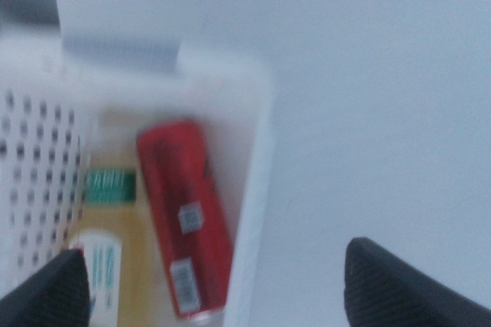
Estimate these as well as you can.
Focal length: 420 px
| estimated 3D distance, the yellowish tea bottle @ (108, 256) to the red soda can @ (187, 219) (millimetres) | 67 |
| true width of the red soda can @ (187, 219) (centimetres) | 5.4 |
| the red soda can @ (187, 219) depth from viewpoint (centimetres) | 32.6 |
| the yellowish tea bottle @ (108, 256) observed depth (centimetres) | 32.5 |
